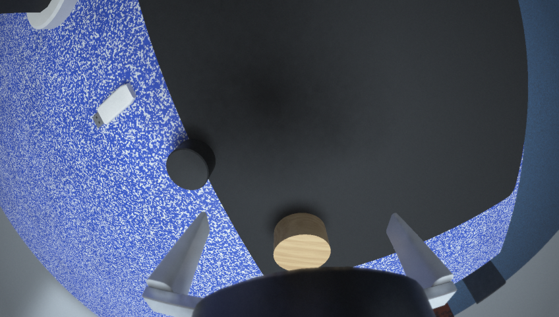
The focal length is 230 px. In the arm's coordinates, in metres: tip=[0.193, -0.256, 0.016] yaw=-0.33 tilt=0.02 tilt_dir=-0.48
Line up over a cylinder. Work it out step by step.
Cylinder: pixel (300, 242)
Going straight down, the gripper lands at: (295, 171)
Error right in the picture: about 0.005 m
Error up in the picture: about -0.050 m
Picture right, in the arm's axes = (cos(yaw), sin(yaw)) = (cos(-0.33), sin(-0.33)) = (0.946, -0.324)
Picture up, in the arm's axes = (-sin(yaw), cos(yaw)) = (0.324, 0.946)
Move = error right * picture right + error up * picture up = 0.005 * (0.946, -0.324) + (-0.050) * (0.324, 0.946) = (-0.011, -0.049) m
Target = tip + move = (0.193, -0.256) + (-0.011, -0.049) = (0.182, -0.305) m
Length of the move = sqrt((-0.011)^2 + (-0.049)^2) = 0.050 m
Lined up before moving (within 0.02 m)? 0.050 >= 0.02, so no
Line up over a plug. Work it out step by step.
Plug: pixel (115, 105)
Going straight down, the gripper lands at: (295, 171)
Error right in the picture: about -0.147 m
Error up in the picture: about 0.060 m
Picture right, in the arm's axes = (cos(yaw), sin(yaw)) = (cos(-0.33), sin(-0.33)) = (0.946, -0.324)
Picture up, in the arm's axes = (-sin(yaw), cos(yaw)) = (0.324, 0.946)
Move = error right * picture right + error up * picture up = -0.147 * (0.946, -0.324) + 0.060 * (0.324, 0.946) = (-0.120, 0.104) m
Target = tip + move = (0.193, -0.256) + (-0.120, 0.104) = (0.073, -0.152) m
Length of the move = sqrt((-0.120)^2 + 0.104^2) = 0.159 m
Lined up before moving (within 0.02 m)? 0.159 >= 0.02, so no
